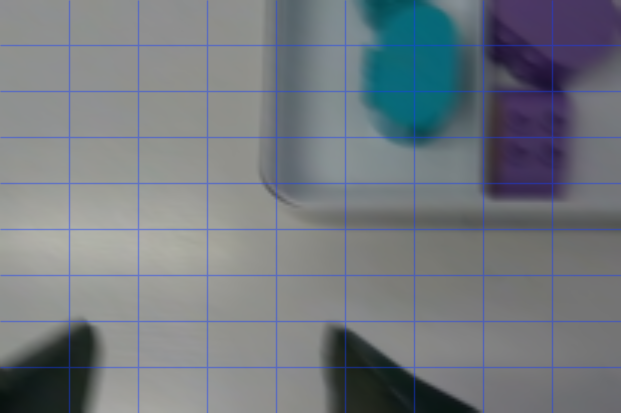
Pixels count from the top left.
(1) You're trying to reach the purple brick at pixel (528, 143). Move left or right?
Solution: right
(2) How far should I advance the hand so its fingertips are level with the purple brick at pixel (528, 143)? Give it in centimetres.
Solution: 14.4
